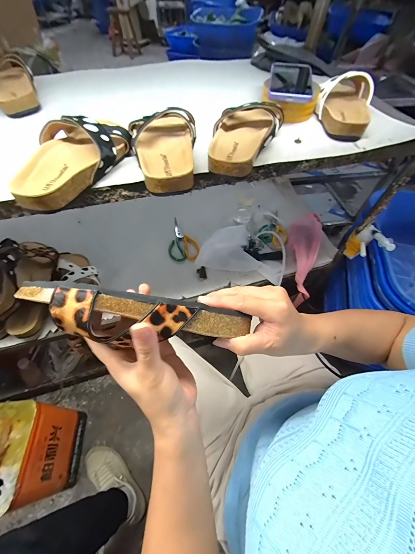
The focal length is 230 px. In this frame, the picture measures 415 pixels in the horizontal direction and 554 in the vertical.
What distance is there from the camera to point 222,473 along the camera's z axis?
431mm

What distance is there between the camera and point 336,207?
1515mm

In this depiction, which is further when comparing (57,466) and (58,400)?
(58,400)

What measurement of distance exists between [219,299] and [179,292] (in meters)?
0.472

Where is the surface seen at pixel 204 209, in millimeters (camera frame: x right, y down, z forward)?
(-12, -251, 862)

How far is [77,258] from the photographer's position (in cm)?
72.0

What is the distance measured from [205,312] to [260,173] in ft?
0.923

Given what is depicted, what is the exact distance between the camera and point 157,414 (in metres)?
0.219

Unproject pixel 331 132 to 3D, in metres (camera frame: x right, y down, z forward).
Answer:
(0.229, -0.265, 0.429)

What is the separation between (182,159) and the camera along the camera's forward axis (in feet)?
1.089

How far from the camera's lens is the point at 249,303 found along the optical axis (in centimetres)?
24.2

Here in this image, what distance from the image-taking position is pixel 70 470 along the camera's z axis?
2.571 ft

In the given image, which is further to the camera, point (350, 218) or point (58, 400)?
point (350, 218)

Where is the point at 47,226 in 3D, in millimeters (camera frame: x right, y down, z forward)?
(-514, -161, 751)

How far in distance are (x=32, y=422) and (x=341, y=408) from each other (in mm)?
785

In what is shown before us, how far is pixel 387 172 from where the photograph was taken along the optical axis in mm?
1090

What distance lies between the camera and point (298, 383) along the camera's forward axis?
50.2cm

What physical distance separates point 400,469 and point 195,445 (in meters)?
0.171

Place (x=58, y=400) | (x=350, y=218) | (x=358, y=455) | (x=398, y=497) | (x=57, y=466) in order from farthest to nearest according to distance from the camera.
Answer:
(x=350, y=218), (x=58, y=400), (x=57, y=466), (x=358, y=455), (x=398, y=497)

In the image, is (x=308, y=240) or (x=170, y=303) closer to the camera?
(x=170, y=303)

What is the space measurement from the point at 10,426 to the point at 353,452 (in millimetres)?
810

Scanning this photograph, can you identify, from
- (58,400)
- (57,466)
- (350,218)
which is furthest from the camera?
(350,218)

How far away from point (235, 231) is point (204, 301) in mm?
578
